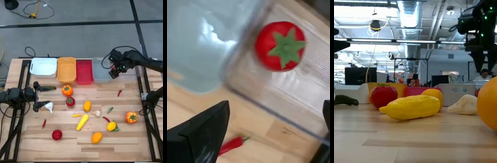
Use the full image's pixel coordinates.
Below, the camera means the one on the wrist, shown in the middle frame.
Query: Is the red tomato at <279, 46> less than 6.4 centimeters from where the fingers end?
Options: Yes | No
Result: No
